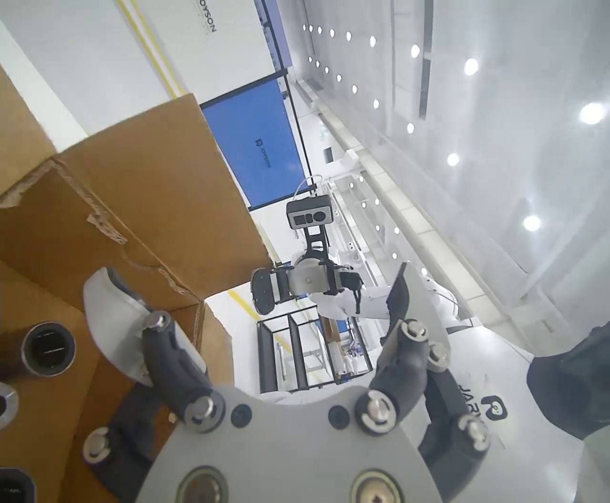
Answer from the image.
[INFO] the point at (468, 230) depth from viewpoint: 16.2 ft.
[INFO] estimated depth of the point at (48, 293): 0.8 ft.
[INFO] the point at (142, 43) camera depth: 6.1 ft.
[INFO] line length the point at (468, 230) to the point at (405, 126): 9.3 ft.
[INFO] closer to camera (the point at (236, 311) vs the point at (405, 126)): The point at (236, 311).
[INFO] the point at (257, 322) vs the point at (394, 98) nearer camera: The point at (257, 322).
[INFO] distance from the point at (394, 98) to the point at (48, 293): 22.3 ft.
